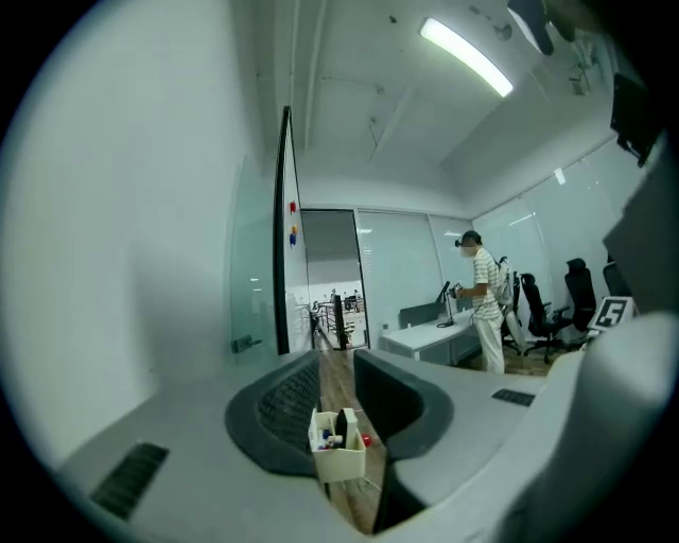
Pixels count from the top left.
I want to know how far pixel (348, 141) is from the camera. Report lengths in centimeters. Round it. 202 cm
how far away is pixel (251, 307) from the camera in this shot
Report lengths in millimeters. 917 mm
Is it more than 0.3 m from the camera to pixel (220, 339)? yes
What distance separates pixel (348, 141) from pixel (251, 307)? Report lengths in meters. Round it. 2.53 m
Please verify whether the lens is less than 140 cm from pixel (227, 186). yes
